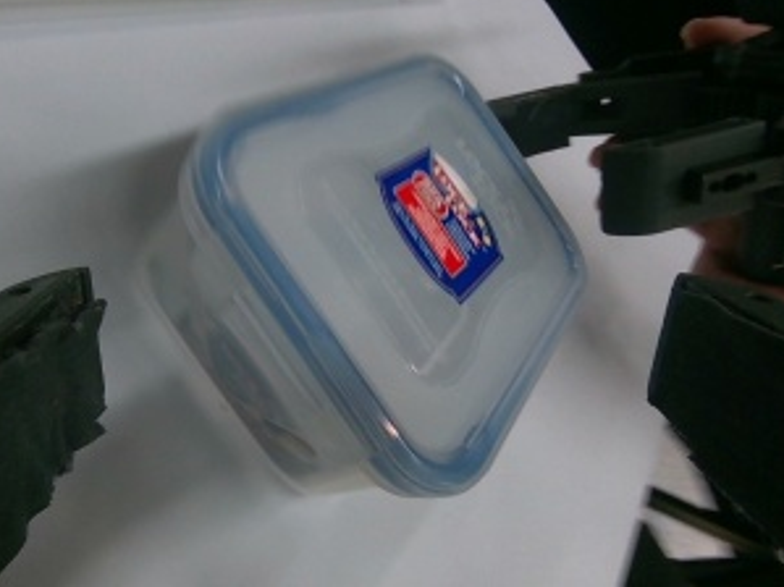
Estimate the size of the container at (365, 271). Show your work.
Physical size ≈ 9.1 cm
Opposite edges: (255, 106), (491, 459)
Size in the image = sqrt((491 - 255)^2 + (459 - 106)^2) = 425 px
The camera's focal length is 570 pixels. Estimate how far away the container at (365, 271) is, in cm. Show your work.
Distance from the camera = focal length * physical size / size in the image = 570 * 9.1 / 425 = 12.2 cm
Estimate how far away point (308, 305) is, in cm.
10.9
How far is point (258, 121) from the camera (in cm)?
12.2
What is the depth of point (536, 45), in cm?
39.7
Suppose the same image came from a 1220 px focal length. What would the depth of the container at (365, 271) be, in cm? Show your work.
Distance from the camera = focal length * physical size / size in the image = 1220 * 9.1 / 425 = 26.1 cm
